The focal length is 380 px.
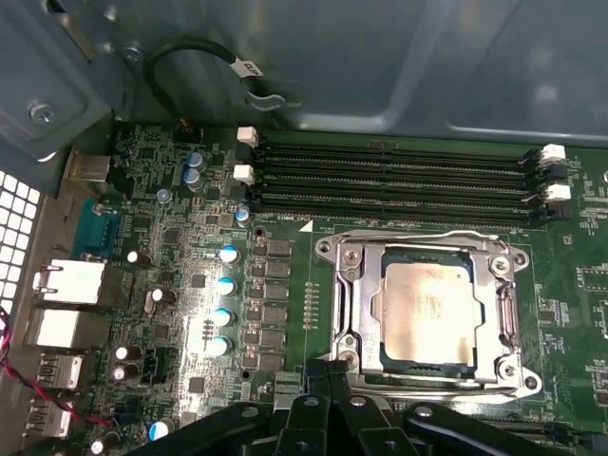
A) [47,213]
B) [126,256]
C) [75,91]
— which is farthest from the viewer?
[126,256]

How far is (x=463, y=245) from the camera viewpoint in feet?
0.584

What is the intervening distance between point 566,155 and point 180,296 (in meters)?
0.209

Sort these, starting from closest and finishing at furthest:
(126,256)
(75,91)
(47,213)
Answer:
(75,91) < (47,213) < (126,256)

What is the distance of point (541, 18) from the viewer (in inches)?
4.94

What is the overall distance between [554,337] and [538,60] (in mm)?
120

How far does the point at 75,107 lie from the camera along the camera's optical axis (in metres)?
0.135

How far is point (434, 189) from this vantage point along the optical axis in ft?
0.616

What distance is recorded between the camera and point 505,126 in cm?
18.8

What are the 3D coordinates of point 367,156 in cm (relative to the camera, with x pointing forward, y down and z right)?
(19.0, -3.8, 3.3)

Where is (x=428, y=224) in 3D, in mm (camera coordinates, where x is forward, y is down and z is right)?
(183, -4, 62)

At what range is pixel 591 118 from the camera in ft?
0.579

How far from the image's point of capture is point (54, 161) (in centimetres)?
15.6

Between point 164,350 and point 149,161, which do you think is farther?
point 149,161

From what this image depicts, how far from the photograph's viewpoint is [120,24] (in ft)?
0.449

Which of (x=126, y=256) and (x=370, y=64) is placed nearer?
(x=370, y=64)

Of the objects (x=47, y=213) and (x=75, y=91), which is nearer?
(x=75, y=91)

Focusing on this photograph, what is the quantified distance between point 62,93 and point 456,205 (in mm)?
173

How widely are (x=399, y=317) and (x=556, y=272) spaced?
8.2 cm

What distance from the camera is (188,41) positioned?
0.469 ft

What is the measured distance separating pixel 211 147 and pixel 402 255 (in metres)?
0.111

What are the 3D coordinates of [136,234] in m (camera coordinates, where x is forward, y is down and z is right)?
(0.184, 0.001, -0.081)

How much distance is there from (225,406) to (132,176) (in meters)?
0.121
